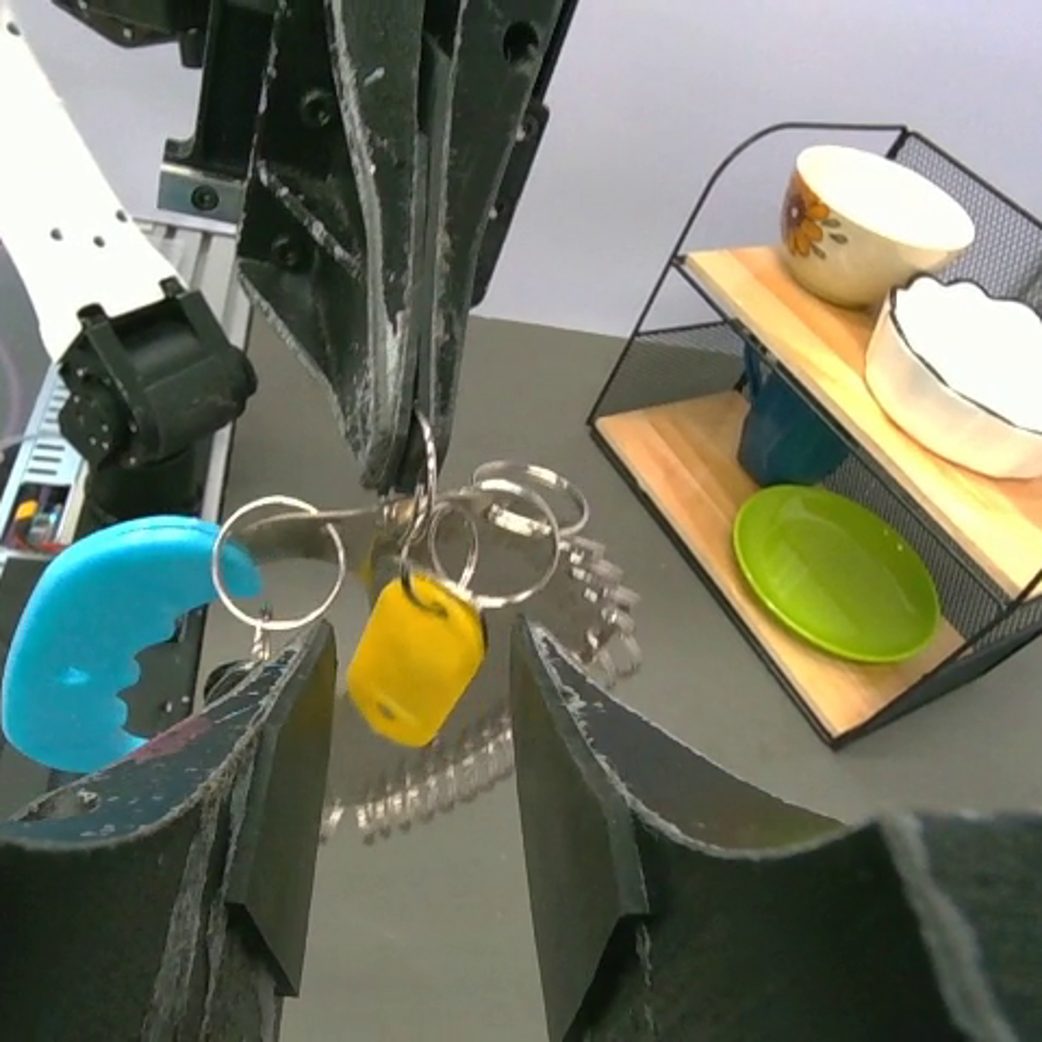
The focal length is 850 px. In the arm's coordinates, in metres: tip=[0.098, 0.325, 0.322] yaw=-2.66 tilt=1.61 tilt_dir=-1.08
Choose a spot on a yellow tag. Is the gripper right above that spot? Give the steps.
Yellow tag: pixel (415, 654)
Spot straight below the gripper: (423, 643)
Gap right in the picture ≈ -0.002 m
Gap up in the picture ≈ -0.001 m
Picture right, in the arm's axes = (cos(yaw), sin(yaw)) = (cos(-2.66), sin(-2.66)) = (-0.886, -0.463)
Picture up, in the arm's axes = (-sin(yaw), cos(yaw)) = (0.463, -0.886)
Move = gap right * picture right + gap up * picture up = -0.002 * (-0.886, -0.463) + (-0.001) * (0.463, -0.886) = (0.001, 0.002) m
Goal = tip + move = (0.098, 0.325) + (0.001, 0.002) = (0.099, 0.327) m
Distance to move = sqrt(0.001^2 + 0.002^2) = 0.002 m
Lined up (within 0.02 m)? 0.002 < 0.02, so yes
